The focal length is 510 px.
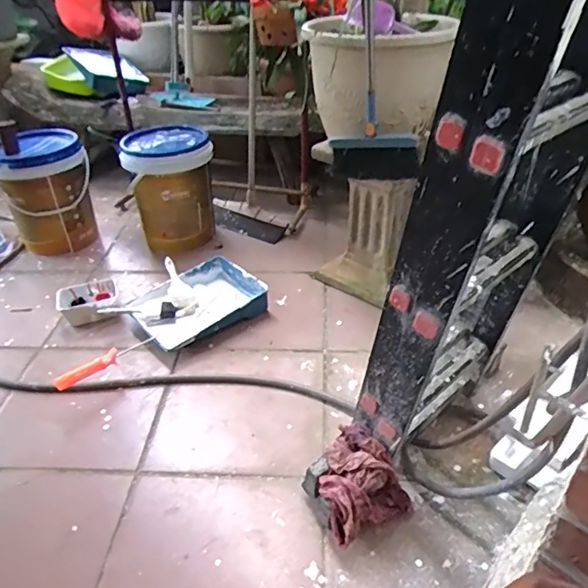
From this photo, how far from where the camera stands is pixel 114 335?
150.5cm

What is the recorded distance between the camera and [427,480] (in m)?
1.003

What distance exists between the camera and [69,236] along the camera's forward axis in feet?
6.254

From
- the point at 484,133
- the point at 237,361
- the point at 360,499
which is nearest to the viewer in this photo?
the point at 484,133

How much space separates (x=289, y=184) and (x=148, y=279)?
776 millimetres

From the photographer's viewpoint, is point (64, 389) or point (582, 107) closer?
point (582, 107)

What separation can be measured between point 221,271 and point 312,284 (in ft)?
0.985

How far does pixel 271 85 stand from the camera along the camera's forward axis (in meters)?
1.830

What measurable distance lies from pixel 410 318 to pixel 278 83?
1341 mm

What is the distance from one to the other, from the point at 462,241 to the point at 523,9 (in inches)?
10.64

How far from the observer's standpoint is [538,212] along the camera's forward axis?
902 millimetres

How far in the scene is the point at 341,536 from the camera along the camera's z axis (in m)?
0.910

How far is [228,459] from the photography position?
1108 mm

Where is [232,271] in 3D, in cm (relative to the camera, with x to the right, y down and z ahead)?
(-19.7, -7.3, 162.7)

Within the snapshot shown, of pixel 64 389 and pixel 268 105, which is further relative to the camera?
pixel 268 105

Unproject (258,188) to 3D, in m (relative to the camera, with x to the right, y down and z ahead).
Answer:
(-0.133, -0.395, 1.905)

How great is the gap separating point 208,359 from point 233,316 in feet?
0.530

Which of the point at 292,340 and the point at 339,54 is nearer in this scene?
the point at 339,54

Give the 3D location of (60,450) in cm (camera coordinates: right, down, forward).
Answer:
(-55.4, 37.2, 121.0)

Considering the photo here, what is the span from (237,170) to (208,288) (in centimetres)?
70.4

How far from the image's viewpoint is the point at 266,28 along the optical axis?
1509 millimetres

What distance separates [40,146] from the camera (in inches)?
68.39

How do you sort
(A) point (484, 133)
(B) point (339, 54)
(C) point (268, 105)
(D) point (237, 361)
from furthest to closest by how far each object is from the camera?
(C) point (268, 105) > (D) point (237, 361) > (B) point (339, 54) > (A) point (484, 133)
